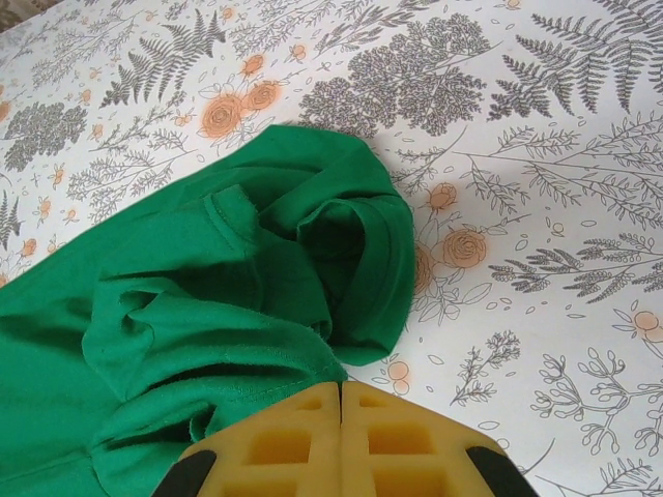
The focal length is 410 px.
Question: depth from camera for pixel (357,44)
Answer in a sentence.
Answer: The photo places pixel (357,44) at a depth of 13.3 inches.

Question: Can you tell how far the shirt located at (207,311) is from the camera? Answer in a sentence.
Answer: Relative to the camera, the shirt located at (207,311) sits at a depth of 7.3 inches.

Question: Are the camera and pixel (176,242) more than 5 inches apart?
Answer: yes

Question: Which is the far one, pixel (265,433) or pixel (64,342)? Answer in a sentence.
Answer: Between pixel (265,433) and pixel (64,342), the greater distance from the camera belongs to pixel (64,342).

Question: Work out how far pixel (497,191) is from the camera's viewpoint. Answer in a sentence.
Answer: Pixel (497,191) lies at roughly 10.4 inches from the camera.

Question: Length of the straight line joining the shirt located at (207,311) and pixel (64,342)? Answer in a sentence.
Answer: Pixel (64,342) lies at a distance from the shirt located at (207,311) of about 7.8 inches.

